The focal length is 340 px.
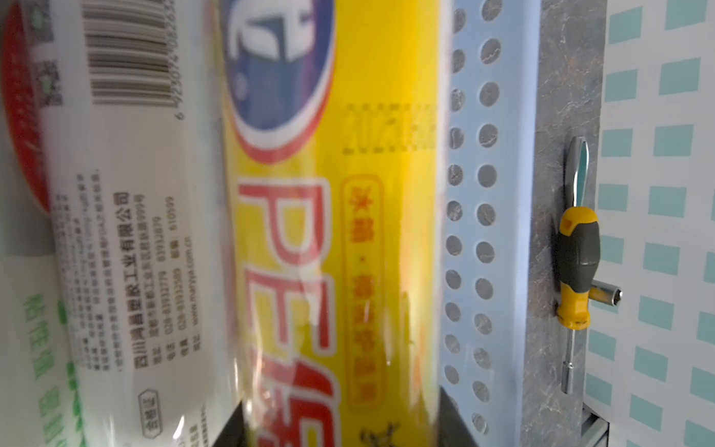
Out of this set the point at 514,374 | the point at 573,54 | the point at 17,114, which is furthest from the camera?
the point at 573,54

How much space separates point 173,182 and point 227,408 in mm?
68

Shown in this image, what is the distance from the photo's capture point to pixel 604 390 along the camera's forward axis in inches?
18.51

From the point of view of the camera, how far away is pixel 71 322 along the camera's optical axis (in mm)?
89

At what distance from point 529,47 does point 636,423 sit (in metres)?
0.509

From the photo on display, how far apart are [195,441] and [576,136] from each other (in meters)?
0.376

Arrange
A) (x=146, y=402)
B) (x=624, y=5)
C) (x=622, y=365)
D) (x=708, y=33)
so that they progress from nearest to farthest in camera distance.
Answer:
1. (x=146, y=402)
2. (x=708, y=33)
3. (x=624, y=5)
4. (x=622, y=365)

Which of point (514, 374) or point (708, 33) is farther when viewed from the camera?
point (708, 33)

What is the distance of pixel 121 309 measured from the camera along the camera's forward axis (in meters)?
0.091

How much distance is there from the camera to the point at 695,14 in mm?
354

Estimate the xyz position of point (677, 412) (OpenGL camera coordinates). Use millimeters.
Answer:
(358, -199, -410)

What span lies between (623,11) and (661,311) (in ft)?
1.046

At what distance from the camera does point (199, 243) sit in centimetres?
9.7

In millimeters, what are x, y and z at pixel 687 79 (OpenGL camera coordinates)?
(334, 137, -365)

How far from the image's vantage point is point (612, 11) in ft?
1.326

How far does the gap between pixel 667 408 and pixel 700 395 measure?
0.039m

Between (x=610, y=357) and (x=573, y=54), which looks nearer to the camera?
(x=573, y=54)

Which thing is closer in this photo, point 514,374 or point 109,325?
point 109,325

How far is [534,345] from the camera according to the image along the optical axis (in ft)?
1.106

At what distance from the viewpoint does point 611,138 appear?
424 mm

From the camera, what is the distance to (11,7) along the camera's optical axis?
0.074 meters

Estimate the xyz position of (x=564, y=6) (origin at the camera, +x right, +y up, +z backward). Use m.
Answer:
(0.174, 0.172, -0.295)

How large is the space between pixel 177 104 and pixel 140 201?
0.026 m
